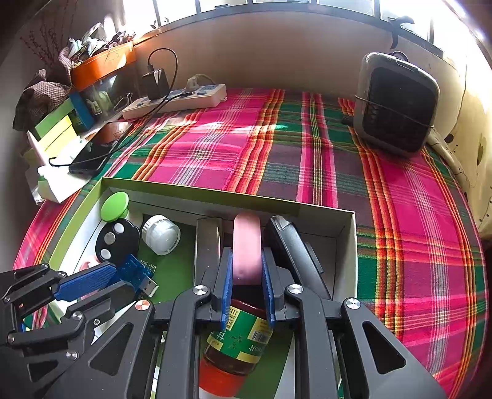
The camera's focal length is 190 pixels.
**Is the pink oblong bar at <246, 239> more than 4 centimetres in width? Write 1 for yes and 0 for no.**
0

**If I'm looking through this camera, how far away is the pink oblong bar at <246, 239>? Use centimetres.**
11.8 centimetres.

